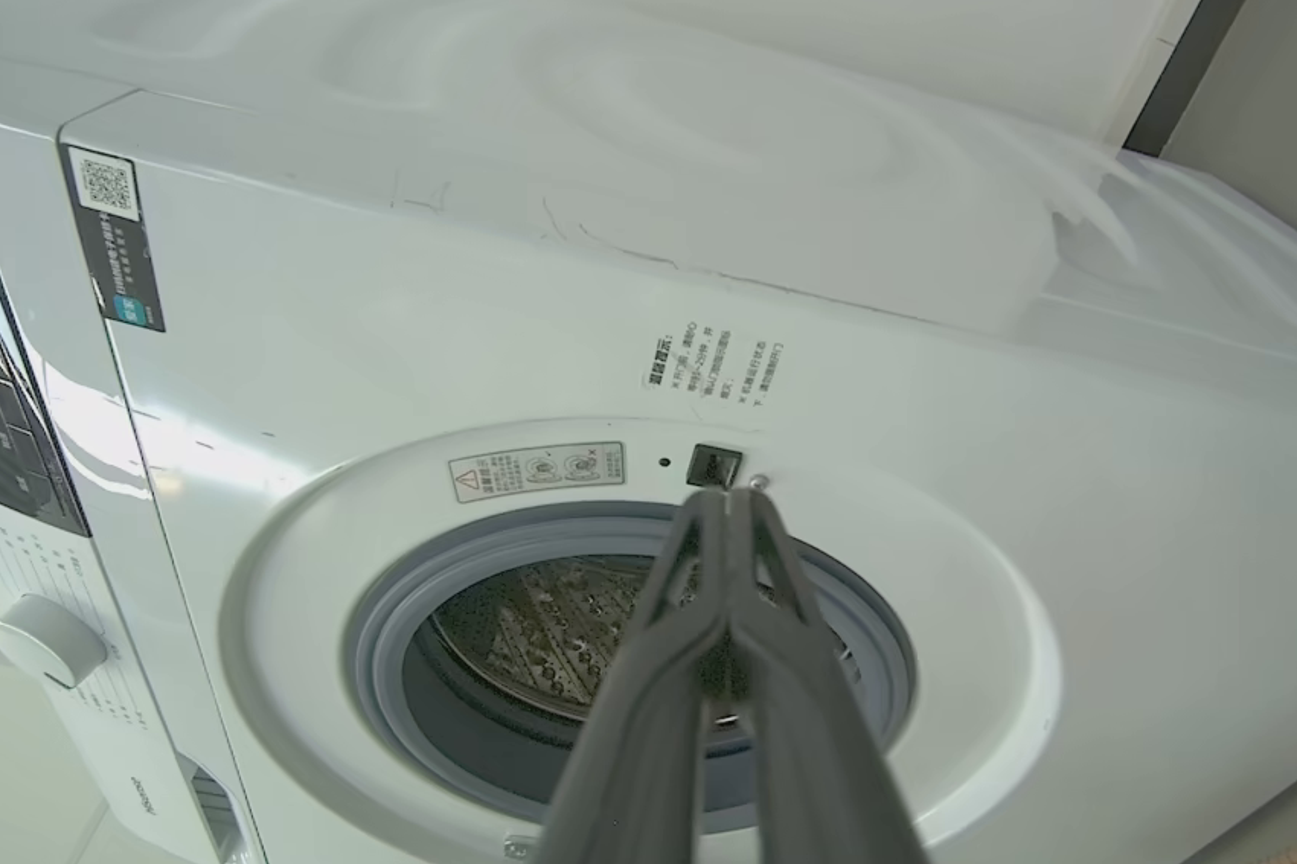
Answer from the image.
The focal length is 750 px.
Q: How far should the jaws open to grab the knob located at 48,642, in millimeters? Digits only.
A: 52
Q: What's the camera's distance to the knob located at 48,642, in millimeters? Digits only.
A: 387
